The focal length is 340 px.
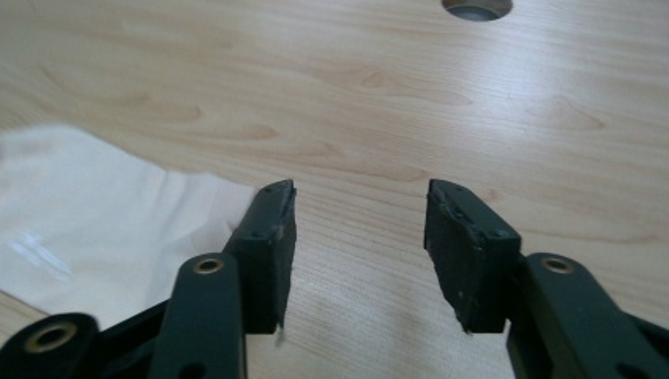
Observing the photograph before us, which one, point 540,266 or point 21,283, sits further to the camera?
point 21,283

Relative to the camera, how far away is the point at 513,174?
0.544 feet

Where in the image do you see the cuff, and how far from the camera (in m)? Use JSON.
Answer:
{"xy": [103, 229], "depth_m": 0.163}

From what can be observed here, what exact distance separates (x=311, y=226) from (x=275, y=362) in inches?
2.25

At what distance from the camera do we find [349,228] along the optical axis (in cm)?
15.6

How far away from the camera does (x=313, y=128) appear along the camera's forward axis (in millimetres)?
190

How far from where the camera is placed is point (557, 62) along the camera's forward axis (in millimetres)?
207

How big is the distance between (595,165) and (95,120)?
275 mm

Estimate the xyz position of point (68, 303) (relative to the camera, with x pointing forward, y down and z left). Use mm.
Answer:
(144, 49, 113)

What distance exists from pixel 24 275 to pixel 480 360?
0.641 feet

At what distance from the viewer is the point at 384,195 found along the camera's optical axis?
16.4cm

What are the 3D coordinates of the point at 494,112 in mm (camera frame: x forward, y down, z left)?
(188, -42, -88)

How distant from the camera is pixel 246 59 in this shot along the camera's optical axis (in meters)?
0.227

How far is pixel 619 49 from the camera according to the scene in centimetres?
21.0

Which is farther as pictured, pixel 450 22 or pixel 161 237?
pixel 450 22

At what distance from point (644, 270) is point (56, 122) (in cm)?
31.0

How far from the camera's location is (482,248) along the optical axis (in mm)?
71

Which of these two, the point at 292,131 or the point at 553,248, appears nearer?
the point at 553,248
